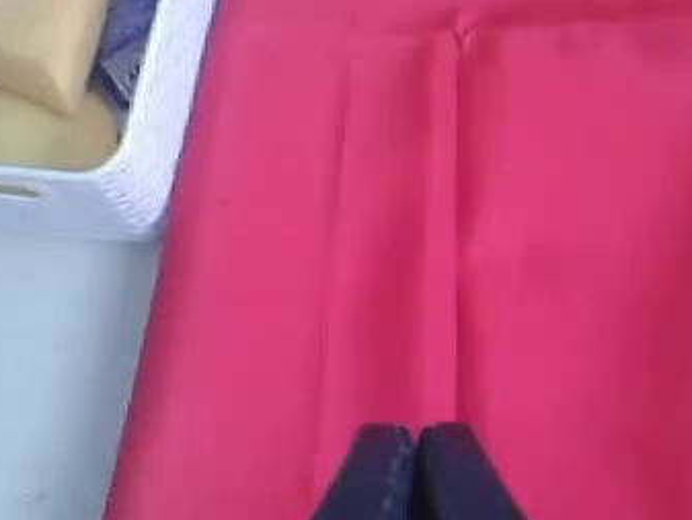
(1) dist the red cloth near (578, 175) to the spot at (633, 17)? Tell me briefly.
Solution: About 83 millimeters.
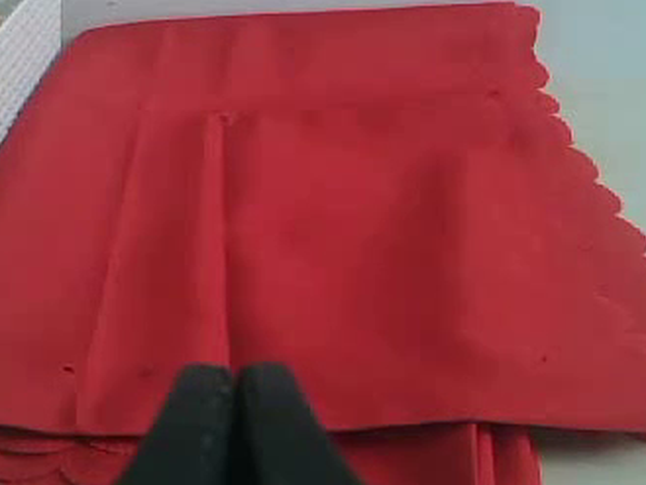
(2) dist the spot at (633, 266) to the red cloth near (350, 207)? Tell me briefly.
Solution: About 141 millimeters.
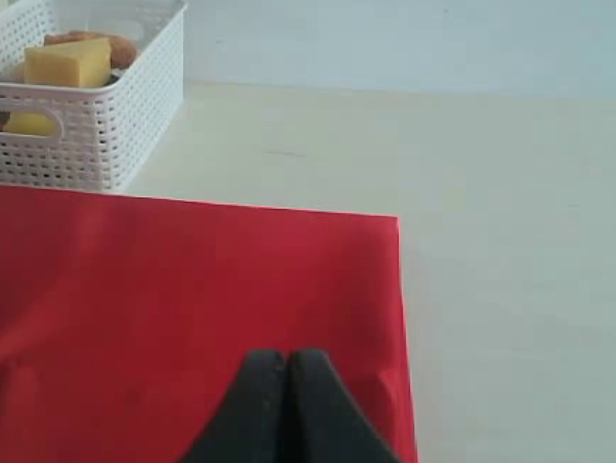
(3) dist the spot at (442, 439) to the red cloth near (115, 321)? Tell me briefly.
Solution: About 183 millimeters.
